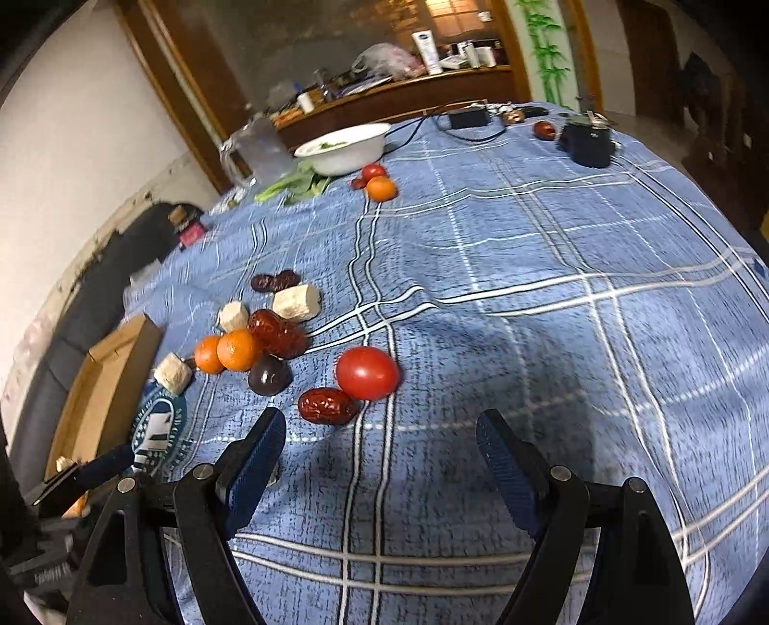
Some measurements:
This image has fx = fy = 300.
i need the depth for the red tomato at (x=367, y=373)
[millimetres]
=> 147 millimetres
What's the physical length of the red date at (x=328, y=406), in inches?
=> 1.3 inches
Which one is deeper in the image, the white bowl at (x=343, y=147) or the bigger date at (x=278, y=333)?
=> the white bowl
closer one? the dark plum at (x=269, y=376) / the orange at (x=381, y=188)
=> the dark plum
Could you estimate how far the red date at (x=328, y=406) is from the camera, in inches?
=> 5.8 inches
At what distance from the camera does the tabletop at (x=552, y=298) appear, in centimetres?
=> 15.0 centimetres
